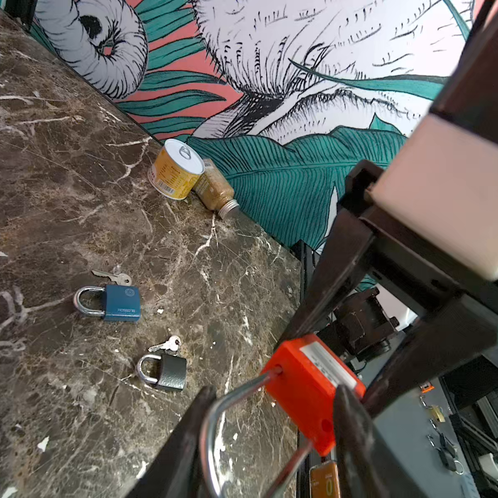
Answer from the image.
If air were blown at the blue padlock near (x=120, y=296) from the photo's middle outward, which way would the blue padlock near (x=120, y=296) be pushed, left or right?
Answer: Left
Which direction of camera yaw, left or right, would take the dark grey padlock near (x=170, y=381) farther from the middle of the image?
Answer: Right
If x were measured leftward from the right edge, which of the blue padlock near (x=120, y=296) and the image centre would have the higher x, the centre or the object?
Answer: The object
Counting everything to the gripper's right as seen by the camera, is the dark grey padlock near (x=170, y=381) one of the things counted?
Answer: No
